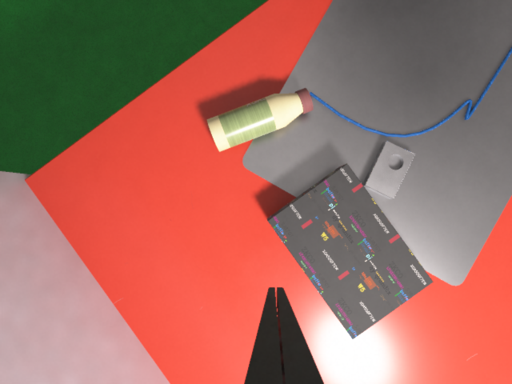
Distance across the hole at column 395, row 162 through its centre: 0.020 meters
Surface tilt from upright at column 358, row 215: 90 degrees
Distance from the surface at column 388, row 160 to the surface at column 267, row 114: 0.172 meters
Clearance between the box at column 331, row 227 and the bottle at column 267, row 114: 0.080 meters
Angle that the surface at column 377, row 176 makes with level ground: 0 degrees
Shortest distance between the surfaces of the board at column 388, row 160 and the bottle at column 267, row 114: 0.103 meters
